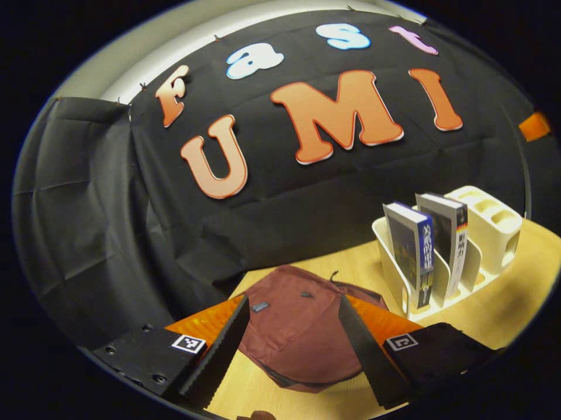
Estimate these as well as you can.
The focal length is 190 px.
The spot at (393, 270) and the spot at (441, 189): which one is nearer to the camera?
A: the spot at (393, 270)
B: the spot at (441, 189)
A
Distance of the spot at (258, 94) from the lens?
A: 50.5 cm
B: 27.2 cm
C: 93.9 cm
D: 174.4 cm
A
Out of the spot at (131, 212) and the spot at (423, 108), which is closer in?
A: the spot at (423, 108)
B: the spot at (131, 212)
A
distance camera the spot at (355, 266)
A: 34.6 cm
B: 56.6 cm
B
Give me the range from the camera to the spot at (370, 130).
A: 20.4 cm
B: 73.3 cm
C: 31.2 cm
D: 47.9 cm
D
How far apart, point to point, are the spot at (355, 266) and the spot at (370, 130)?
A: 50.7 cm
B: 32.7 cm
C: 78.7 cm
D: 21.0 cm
A
